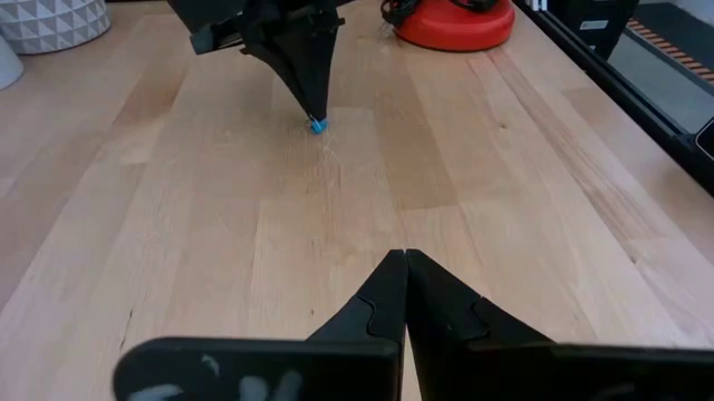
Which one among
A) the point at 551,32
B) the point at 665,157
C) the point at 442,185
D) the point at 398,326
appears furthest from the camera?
the point at 551,32

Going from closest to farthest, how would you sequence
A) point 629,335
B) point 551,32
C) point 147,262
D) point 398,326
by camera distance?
point 398,326 < point 629,335 < point 147,262 < point 551,32

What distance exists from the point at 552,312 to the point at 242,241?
19.5 cm

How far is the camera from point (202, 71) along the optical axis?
388 mm

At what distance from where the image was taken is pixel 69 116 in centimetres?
33.5

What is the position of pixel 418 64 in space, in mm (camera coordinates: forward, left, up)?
(398, -65, 155)

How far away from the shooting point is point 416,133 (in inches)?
12.42

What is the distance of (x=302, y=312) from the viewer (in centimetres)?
20.7

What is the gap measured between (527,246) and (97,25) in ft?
1.767

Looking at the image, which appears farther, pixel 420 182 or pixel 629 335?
pixel 420 182

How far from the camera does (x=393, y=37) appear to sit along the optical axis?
443mm

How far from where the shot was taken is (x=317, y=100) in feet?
0.995

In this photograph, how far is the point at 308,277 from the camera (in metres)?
0.221

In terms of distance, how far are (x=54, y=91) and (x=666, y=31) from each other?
3.330 metres

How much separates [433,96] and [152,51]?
1.086 feet

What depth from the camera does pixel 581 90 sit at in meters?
0.363

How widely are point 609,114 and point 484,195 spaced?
6.99 inches

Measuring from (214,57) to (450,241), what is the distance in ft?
1.122

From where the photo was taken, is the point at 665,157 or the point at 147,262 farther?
the point at 665,157

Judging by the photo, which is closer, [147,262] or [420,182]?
[147,262]

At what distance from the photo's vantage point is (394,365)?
0.035m

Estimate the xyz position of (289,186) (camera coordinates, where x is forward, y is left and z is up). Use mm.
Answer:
(273, 53, 13)

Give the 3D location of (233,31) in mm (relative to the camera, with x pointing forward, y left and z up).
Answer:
(296, 104, 142)
